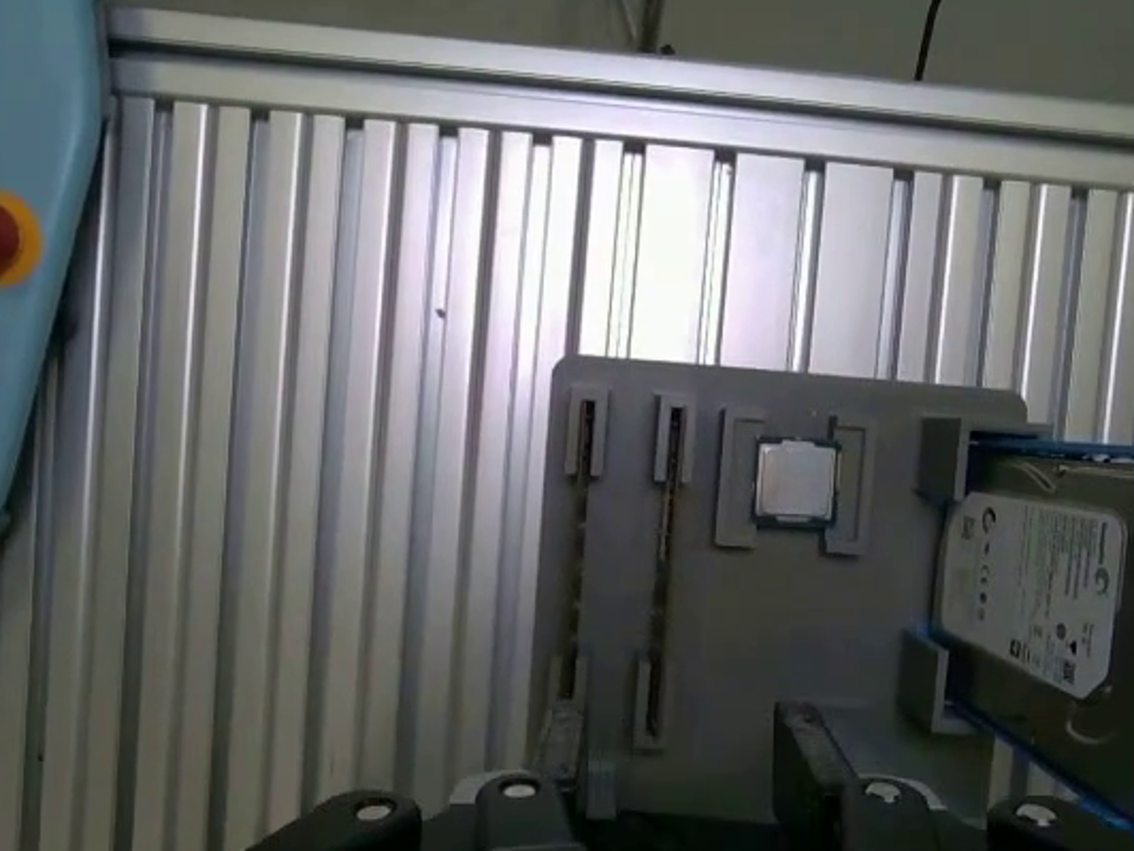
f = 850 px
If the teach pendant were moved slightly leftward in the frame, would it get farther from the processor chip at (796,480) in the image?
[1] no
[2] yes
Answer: 2
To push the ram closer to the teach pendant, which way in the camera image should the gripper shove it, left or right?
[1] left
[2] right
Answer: 1
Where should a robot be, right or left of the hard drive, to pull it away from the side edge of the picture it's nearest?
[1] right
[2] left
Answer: 2
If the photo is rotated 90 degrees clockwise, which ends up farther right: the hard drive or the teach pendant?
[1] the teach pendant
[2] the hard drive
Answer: 1
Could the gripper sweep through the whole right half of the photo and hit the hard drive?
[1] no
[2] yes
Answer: 2
